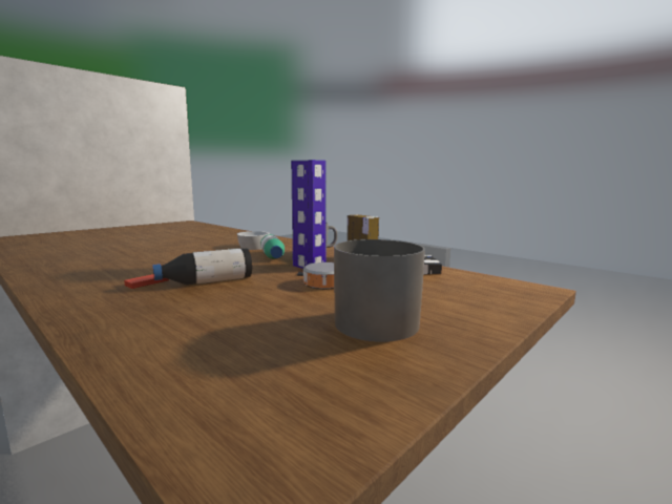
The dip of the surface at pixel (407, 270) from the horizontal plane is 90 deg.
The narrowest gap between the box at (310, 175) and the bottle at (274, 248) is 0.05 m.
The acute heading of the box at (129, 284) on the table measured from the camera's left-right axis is 52 deg.
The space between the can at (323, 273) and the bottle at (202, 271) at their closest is 0.11 m.
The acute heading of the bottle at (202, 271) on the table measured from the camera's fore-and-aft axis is 61 deg.
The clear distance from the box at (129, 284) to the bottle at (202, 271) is 0.02 m.
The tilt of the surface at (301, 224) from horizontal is 90 deg.
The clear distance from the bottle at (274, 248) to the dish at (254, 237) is 0.05 m.
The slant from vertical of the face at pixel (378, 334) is 2 deg.
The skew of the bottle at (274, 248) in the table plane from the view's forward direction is 18 deg.
